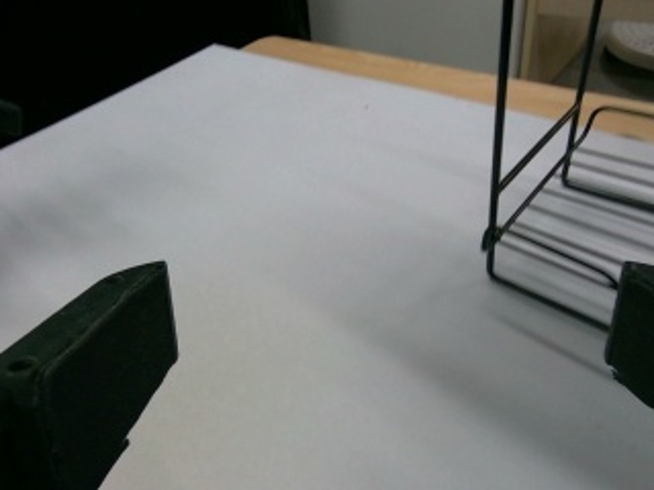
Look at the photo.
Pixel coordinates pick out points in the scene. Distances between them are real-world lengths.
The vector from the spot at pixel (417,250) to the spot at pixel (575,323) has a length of 4.1 in.
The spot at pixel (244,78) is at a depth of 22.0 in.
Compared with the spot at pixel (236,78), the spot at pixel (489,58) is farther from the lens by 35.0 in.
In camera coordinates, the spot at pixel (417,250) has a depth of 11.5 in.
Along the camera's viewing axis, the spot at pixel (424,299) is 10.3 in out.
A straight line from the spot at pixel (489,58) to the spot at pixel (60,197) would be 56.0 in long.
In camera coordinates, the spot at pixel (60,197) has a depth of 16.9 in.
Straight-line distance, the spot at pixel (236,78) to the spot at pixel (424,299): 16.7 in.
